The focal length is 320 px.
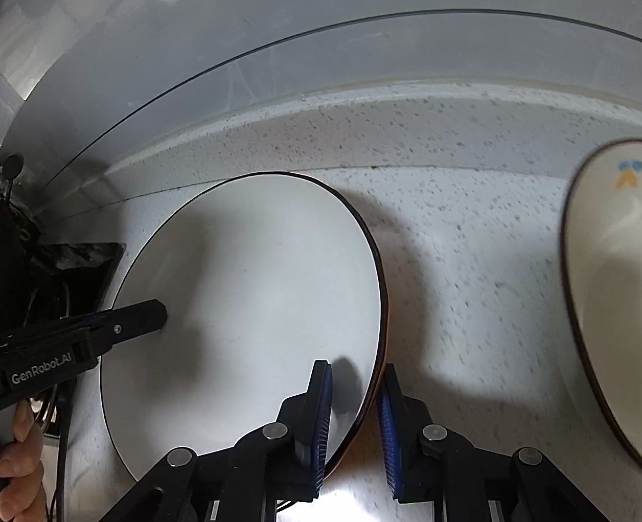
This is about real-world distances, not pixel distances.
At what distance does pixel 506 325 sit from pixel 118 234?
32.6 centimetres

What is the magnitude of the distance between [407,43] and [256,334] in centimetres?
15.5

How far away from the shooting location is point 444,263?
5.25 inches

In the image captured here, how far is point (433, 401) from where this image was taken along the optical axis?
0.104 m

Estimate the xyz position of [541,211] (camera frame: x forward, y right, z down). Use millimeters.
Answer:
(126, 104, -27)

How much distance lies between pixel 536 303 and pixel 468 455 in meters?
0.078

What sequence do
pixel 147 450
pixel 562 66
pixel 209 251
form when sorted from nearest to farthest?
pixel 562 66
pixel 147 450
pixel 209 251

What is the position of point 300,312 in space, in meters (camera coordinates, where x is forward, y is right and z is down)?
(0.148, -0.010, 0.024)

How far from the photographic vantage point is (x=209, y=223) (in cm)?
18.8

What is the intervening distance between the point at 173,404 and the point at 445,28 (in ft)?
0.732

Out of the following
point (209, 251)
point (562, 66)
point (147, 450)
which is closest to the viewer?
point (562, 66)

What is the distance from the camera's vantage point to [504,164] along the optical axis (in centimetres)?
13.6

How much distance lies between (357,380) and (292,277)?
0.063 metres

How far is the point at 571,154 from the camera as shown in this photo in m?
0.110

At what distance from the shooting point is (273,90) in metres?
0.158

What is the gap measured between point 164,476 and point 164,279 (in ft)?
0.503

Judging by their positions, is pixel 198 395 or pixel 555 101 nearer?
pixel 555 101

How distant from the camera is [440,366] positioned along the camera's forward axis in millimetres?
111

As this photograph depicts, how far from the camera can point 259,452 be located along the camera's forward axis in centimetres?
6.8

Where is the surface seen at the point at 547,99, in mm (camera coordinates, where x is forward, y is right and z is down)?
(98, 93, -72)

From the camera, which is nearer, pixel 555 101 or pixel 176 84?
pixel 555 101

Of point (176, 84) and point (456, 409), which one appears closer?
point (456, 409)

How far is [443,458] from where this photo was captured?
2.43 inches
